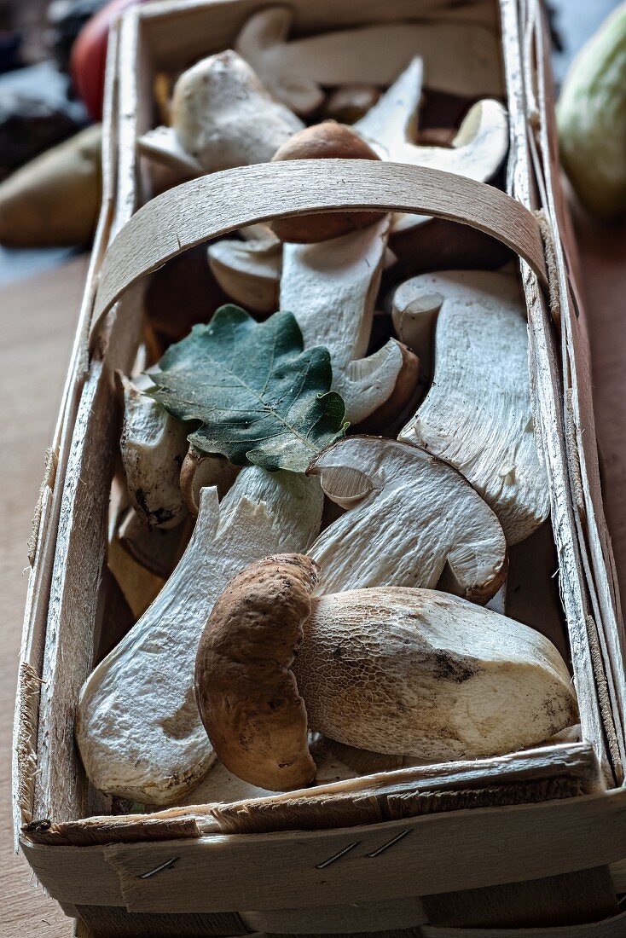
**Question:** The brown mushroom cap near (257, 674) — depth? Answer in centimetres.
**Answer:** 43.9

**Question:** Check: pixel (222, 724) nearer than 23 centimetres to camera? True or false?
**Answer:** False.

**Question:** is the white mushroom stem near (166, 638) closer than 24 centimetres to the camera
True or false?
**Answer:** False.

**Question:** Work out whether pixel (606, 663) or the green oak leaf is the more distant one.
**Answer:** green oak leaf

